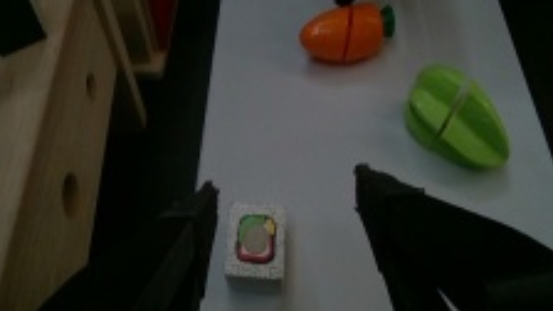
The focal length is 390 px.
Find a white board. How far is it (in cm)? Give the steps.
Position in the image: (285, 134)
Endpoints: (206, 120), (536, 120)
Apparent size = 536 - 206 = 330 px
Actual size ≈ 25.1 cm
Depth = focal length × actual size / apparent size = 390 × 25.1 / 330 = 29.7 cm
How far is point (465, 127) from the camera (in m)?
0.255
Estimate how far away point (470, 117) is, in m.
0.254
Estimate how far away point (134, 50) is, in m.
0.291
